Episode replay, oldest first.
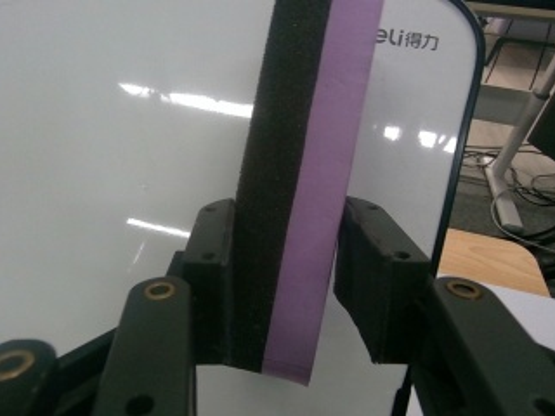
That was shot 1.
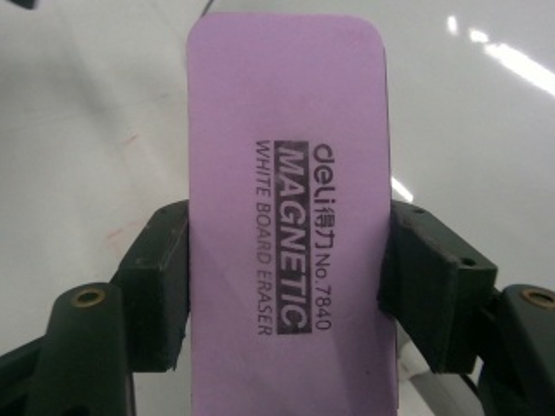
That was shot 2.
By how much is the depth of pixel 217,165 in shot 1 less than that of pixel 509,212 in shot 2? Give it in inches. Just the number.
4.8
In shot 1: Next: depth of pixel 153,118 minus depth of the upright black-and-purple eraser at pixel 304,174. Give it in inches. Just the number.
2.4
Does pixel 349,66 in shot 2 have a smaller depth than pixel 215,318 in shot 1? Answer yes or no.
No
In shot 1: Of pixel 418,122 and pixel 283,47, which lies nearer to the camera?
pixel 283,47
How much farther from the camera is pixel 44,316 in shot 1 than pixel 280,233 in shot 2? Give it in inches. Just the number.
2.5
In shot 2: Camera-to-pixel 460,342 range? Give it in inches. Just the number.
2.9
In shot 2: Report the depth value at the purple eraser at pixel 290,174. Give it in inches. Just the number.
3.7
